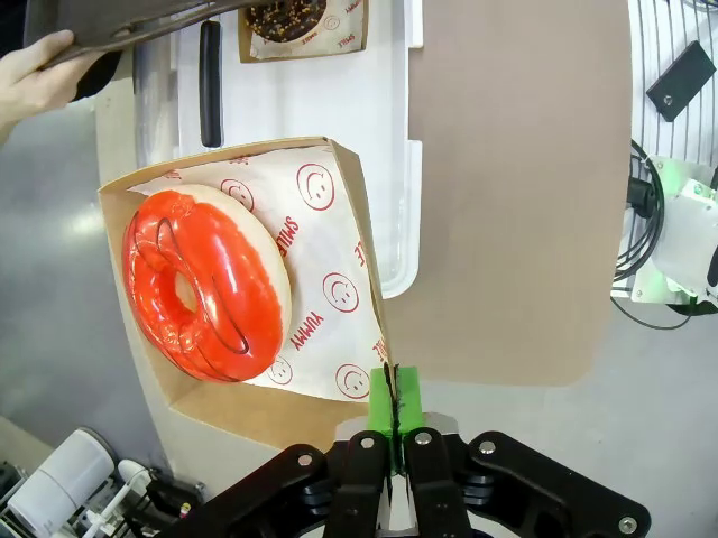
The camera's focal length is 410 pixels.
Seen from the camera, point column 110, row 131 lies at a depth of four hundred thirty-seven millimetres.
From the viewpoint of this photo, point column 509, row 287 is four hundred sixty-seven millimetres away.
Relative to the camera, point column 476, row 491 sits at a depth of ninety-six millimetres.
